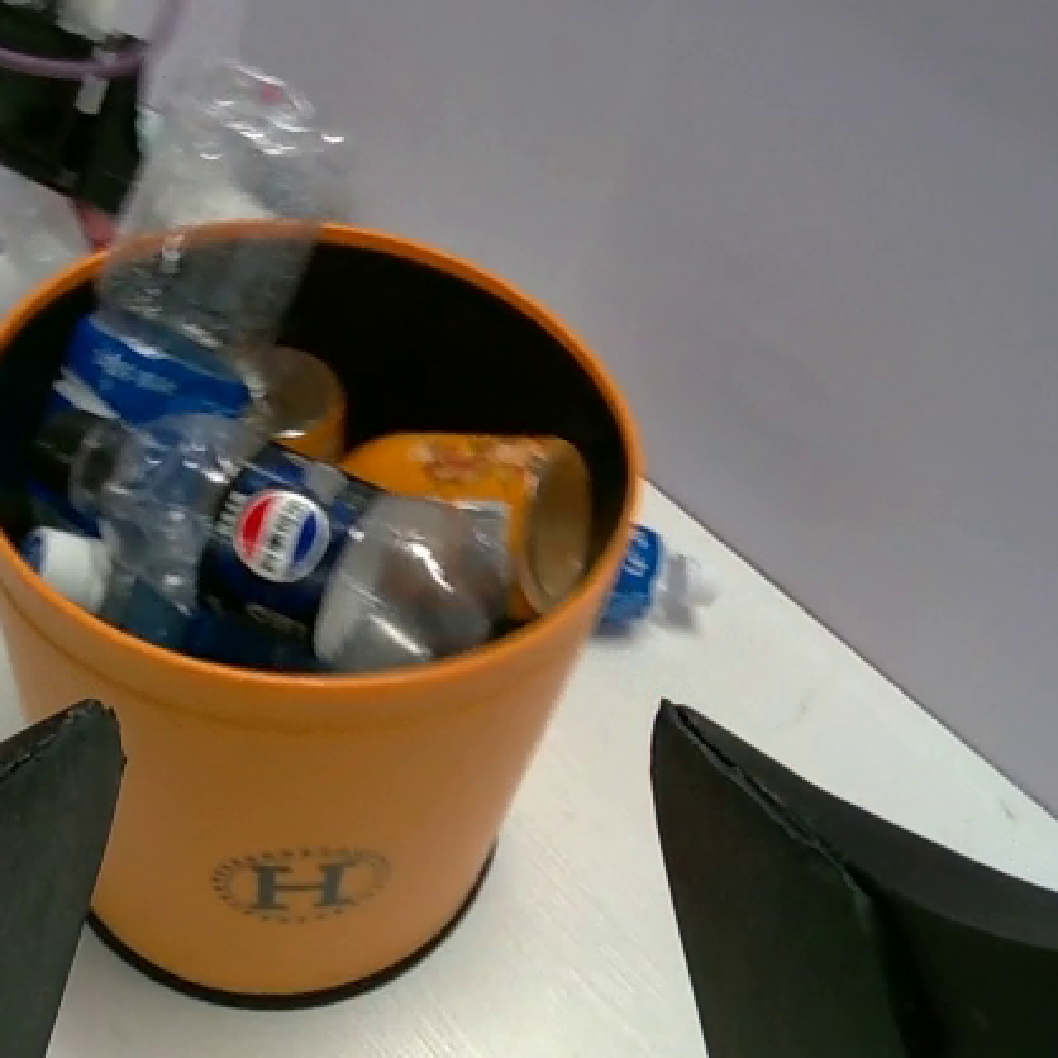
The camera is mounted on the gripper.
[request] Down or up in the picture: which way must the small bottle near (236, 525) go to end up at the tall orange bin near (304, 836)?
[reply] down
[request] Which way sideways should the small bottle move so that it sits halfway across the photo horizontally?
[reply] right
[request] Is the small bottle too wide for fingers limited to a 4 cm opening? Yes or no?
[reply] Yes.
